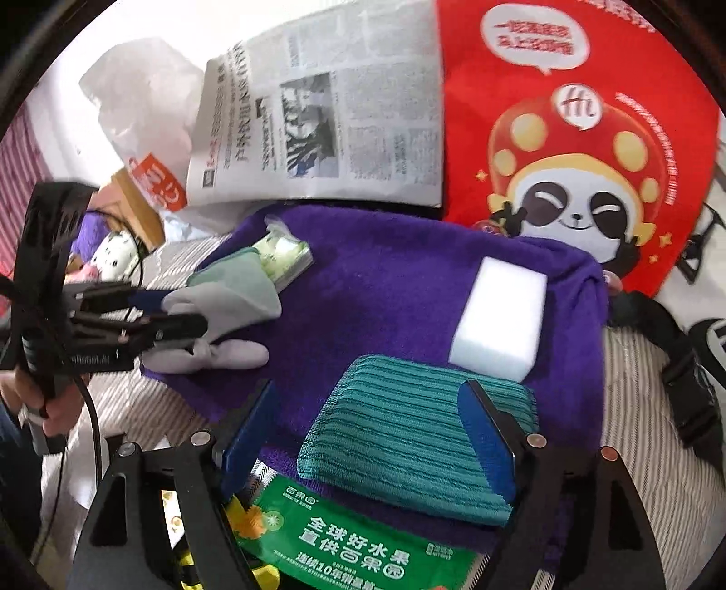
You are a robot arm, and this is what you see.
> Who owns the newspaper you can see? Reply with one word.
Unknown
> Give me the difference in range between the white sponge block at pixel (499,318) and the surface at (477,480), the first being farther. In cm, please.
5.8 centimeters
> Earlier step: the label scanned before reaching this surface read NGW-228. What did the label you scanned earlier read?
It read NGW-228.
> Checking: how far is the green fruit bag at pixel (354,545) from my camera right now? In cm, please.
10.5 centimeters
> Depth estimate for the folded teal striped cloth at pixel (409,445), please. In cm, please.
11.4 centimeters
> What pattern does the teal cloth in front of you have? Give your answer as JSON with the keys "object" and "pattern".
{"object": "teal cloth", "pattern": "striped"}
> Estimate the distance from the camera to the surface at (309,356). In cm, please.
19.2 centimeters
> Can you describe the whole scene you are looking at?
A purple cloth is spread over a ribbed, light-coloured surface, with a teal cloth and a white block lying on it. Behind it are a newspaper, a whitish plastic bag and a red printed sheet with a cartoon panda, and a green package with Chinese text lies at the front. On the left, a hand holds another black gripper near some grey and pale green fabric.
